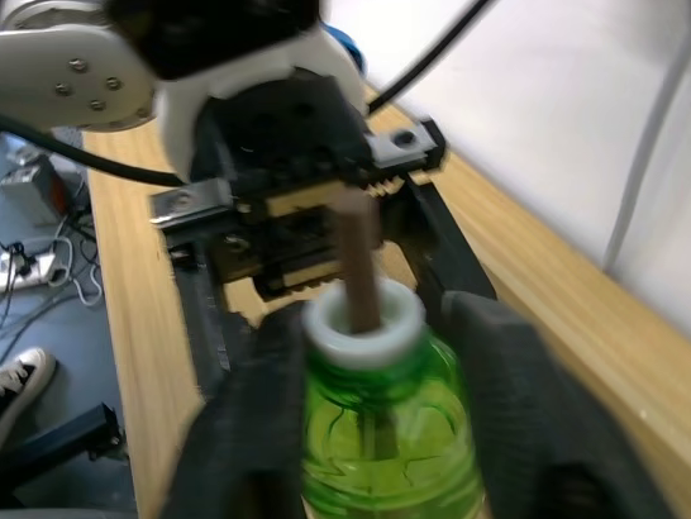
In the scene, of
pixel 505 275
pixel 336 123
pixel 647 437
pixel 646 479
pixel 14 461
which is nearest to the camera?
pixel 646 479

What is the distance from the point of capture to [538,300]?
0.33m

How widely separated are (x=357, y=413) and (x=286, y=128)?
0.249ft

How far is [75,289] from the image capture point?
121.9cm

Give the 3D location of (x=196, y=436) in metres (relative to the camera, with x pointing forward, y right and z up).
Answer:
(0.067, -0.020, -0.024)

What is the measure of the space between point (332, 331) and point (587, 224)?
0.988ft

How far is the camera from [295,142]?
0.424ft

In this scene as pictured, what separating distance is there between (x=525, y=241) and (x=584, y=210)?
45 mm

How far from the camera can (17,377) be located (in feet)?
3.35

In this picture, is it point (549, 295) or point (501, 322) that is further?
point (549, 295)

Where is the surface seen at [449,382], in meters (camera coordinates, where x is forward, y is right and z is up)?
(0.091, 0.019, -0.023)

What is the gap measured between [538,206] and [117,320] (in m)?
0.32

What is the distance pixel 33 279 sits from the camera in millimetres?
1217

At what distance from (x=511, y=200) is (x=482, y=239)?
2.12 inches

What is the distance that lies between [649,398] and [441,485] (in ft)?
0.76

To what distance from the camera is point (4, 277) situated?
122.9cm

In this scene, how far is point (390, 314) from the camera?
9.2cm

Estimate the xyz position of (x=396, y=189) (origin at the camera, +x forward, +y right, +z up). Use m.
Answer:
(0.143, 0.015, 0.020)

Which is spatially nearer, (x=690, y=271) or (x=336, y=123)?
(x=336, y=123)

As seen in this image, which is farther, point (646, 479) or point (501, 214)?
point (501, 214)

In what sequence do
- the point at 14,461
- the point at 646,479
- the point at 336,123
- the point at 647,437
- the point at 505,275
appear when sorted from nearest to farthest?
the point at 646,479, the point at 336,123, the point at 647,437, the point at 505,275, the point at 14,461

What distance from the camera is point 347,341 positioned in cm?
9.0

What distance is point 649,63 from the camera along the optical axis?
0.818ft
